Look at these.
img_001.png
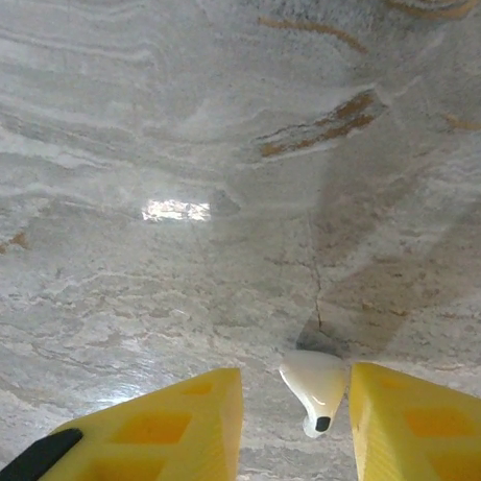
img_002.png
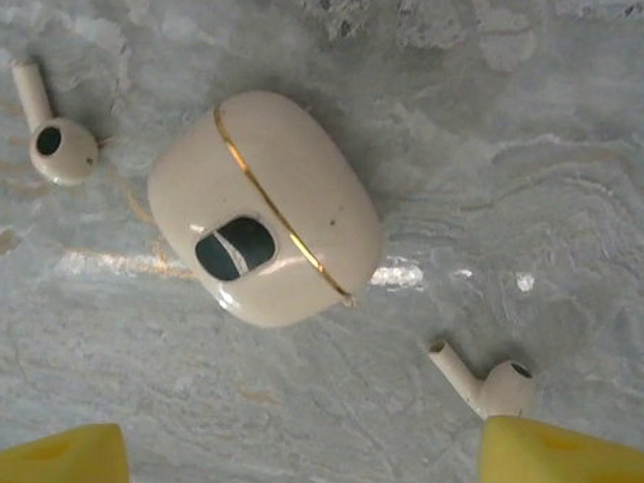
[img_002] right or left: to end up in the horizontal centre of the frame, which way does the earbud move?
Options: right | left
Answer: left
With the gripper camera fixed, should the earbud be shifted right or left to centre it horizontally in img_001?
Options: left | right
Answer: left
